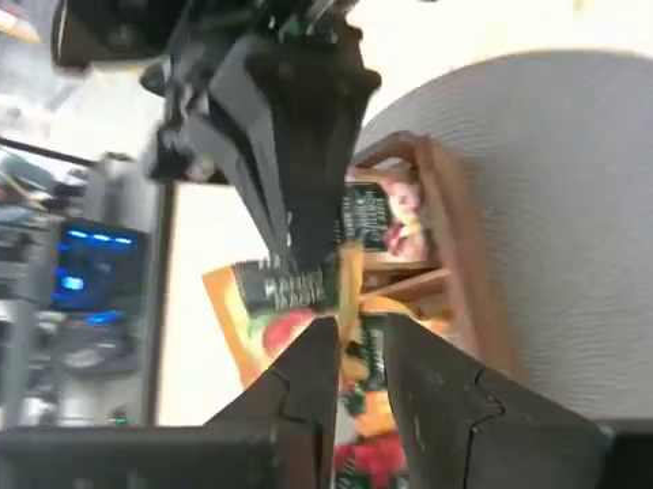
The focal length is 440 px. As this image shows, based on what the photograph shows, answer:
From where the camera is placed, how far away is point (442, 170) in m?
0.262

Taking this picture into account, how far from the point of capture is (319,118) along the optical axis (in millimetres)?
163

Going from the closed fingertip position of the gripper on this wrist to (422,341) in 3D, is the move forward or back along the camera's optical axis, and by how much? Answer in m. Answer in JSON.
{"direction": "back", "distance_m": 0.024}

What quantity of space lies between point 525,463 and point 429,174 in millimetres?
215

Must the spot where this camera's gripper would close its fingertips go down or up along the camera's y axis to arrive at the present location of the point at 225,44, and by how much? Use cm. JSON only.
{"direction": "up", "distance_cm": 9.4}

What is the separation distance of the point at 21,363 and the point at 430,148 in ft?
8.591

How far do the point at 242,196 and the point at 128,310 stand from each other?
2.342 meters

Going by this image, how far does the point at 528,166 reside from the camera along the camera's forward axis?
25.9 centimetres

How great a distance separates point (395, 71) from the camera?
1.130ft

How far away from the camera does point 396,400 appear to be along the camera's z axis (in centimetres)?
9.1

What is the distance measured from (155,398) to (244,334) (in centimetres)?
41.1

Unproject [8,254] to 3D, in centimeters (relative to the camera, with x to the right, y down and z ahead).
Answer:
(-182.0, 5.8, 245.3)

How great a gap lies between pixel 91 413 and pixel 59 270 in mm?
893

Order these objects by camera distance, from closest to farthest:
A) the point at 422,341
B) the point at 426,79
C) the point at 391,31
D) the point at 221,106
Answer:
1. the point at 422,341
2. the point at 221,106
3. the point at 426,79
4. the point at 391,31

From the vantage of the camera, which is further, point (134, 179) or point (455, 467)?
point (134, 179)

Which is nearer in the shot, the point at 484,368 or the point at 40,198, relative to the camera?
the point at 484,368

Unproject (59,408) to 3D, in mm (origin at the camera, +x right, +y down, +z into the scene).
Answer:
(-1465, 898, 2345)

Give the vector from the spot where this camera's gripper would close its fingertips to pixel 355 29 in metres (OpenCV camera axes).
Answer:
(0.004, -0.102, 0.058)

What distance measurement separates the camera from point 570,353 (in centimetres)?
22.9

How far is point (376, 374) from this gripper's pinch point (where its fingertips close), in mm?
130

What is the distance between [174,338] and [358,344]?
343mm

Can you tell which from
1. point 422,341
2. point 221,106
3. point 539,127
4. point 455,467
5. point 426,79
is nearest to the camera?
point 455,467

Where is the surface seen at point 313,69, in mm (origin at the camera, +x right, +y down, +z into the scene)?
(-5, -61, 155)

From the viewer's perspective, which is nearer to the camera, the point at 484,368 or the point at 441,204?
the point at 484,368

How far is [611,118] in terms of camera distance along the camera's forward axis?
0.765 ft

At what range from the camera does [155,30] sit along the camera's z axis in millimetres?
168

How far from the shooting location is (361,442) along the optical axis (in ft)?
0.730
